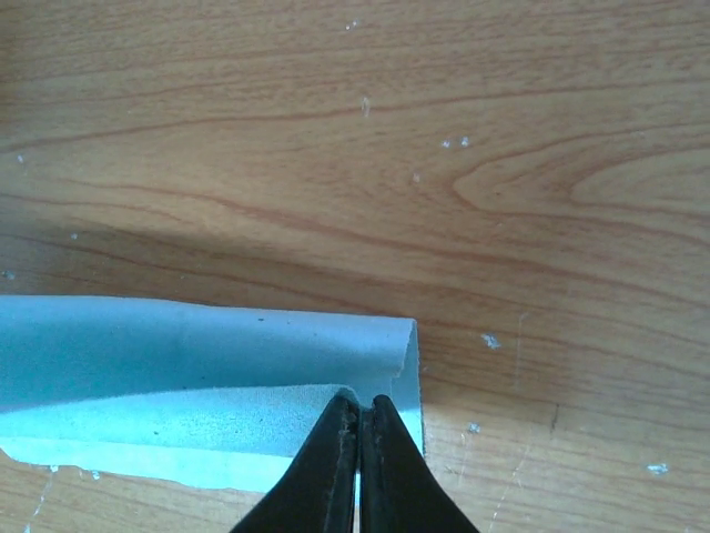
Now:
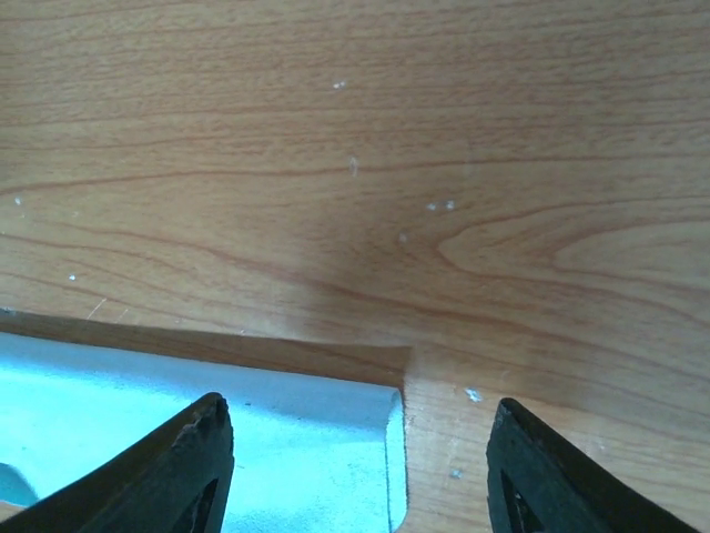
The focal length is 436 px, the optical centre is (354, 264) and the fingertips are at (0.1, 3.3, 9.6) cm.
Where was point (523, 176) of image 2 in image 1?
[538, 108]
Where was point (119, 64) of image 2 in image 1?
[128, 14]
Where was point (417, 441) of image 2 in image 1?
[433, 393]
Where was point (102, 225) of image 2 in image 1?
[107, 180]
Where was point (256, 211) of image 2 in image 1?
[266, 157]
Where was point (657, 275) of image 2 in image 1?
[678, 205]
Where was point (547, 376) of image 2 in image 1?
[568, 317]
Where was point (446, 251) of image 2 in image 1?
[461, 189]
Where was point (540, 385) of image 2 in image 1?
[561, 327]
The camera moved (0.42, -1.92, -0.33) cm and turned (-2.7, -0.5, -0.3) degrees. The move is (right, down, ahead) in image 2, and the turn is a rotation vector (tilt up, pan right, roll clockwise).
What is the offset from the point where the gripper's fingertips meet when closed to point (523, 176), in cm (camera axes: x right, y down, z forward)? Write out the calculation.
Match in image 1: (538, 108)
Lens distortion: small
With the camera's turn undone = (538, 108) rotated by (2.7, 0.5, 0.3) degrees = (547, 85)
Disparity in y = 85 − 176 = -91 px
Pixels from centre = 85 − 264 = -179 px
Depth = (focal length × move down − pixels from centre × move ahead) / disparity = (436 × (-1.92) − (-179) × (-0.33)) / (-91) = (-837.12 − 59.07) / (-91) = -896.19 / (-91) = 9.8 cm
Right of the camera = (x − centre x) × depth / focal length = (523 − 354) × 9.8 / 436 = 3.8 cm
Down from the camera = (y − centre y) × depth / focal length = (176 − 264) × 9.8 / 436 = -2.0 cm
Offset = (right, down, depth) − fingertips = (3.8, -2.0, 9.8) − (0.1, 3.3, 9.6) = (3.7, -5.3, 0.2) cm
Would the fingertips close on that exact spot? no
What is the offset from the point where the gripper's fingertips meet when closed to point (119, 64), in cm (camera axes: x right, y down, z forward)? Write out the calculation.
Match in image 1: (128, 14)
Lens distortion: small
With the camera's turn undone = (128, 14) rotated by (2.7, 0.5, 0.3) degrees = (128, -14)
Disparity in y = -14 − 64 = -78 px
Pixels from centre = -14 − 264 = -278 px
Depth = (focal length × move down − pixels from centre × move ahead) / disparity = (436 × (-1.92) − (-278) × (-0.33)) / (-78) = (-837.12 − 91.74) / (-78) = -928.86 / (-78) = 11.9 cm
Right of the camera = (x − centre x) × depth / focal length = (119 − 354) × 11.9 / 436 = -6.4 cm
Down from the camera = (y − centre y) × depth / focal length = (64 − 264) × 11.9 / 436 = -5.5 cm
Offset = (right, down, depth) − fingertips = (-6.4, -5.5, 11.9) − (0.1, 3.3, 9.6) = (-6.5, -8.8, 2.3) cm
Would the fingertips close on that exact spot? no
